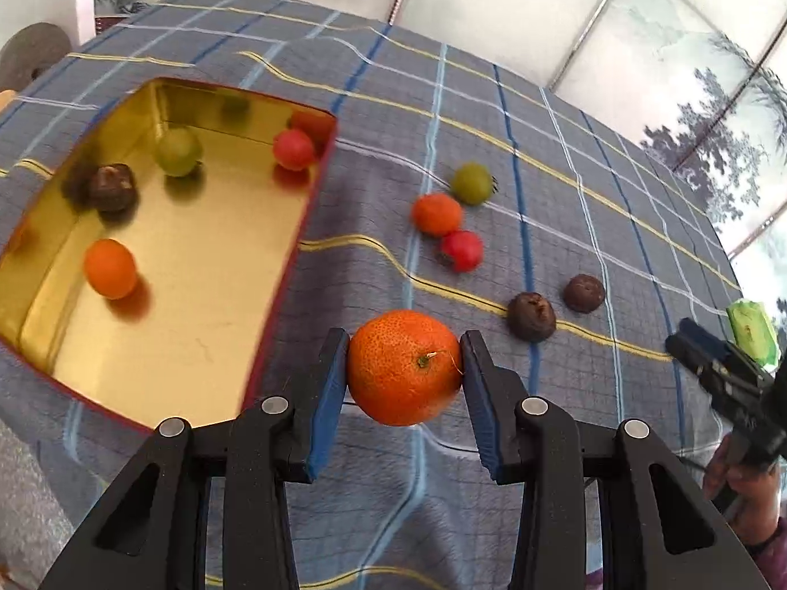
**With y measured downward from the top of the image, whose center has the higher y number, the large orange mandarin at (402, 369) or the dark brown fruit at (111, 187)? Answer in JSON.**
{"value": "the large orange mandarin"}

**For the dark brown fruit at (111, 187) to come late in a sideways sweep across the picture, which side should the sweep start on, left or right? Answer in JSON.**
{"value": "right"}

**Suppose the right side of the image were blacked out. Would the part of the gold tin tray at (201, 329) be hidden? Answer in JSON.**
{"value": "no"}

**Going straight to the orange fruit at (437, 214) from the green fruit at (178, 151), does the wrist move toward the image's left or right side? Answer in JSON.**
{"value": "right"}

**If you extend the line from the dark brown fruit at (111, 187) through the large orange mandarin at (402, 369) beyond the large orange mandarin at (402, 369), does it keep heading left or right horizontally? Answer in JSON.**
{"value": "right"}

